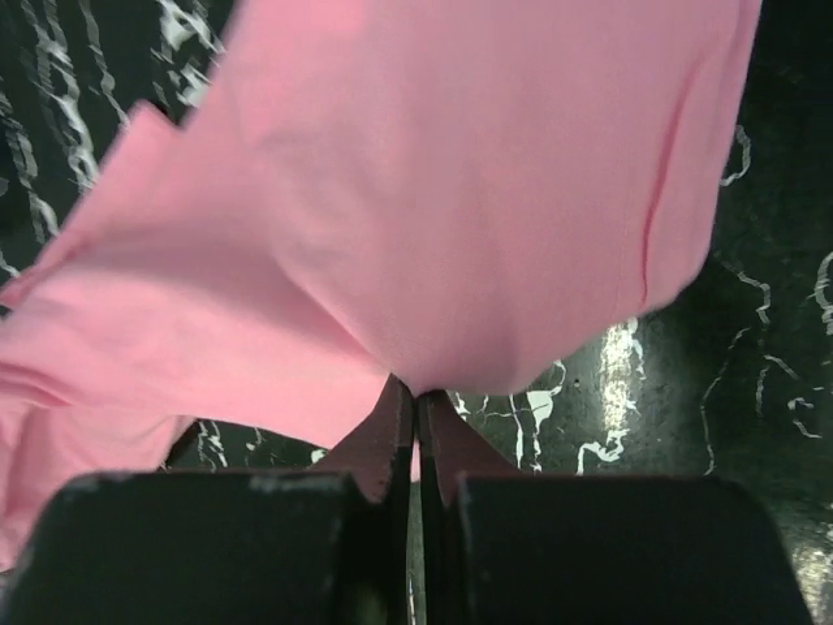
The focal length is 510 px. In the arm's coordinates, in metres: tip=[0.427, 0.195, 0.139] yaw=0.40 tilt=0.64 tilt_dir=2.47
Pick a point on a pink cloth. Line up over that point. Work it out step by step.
Pink cloth: pixel (430, 192)
Where the gripper would land: (500, 285)
Offset right in the picture: about -0.030 m
Offset up in the picture: about 0.048 m
Picture right, in the arm's axes = (cos(yaw), sin(yaw)) = (cos(0.40), sin(0.40)) = (0.921, 0.389)
Picture up, in the arm's axes = (-sin(yaw), cos(yaw)) = (-0.389, 0.921)
Move = offset right * picture right + offset up * picture up = -0.030 * (0.921, 0.389) + 0.048 * (-0.389, 0.921) = (-0.046, 0.033) m
Goal = tip + move = (0.427, 0.195) + (-0.046, 0.033) = (0.381, 0.228) m
Length of the move = sqrt((-0.046)^2 + 0.033^2) = 0.057 m
Lined up to begin with (within 0.02 m)? 0.057 >= 0.02, so no
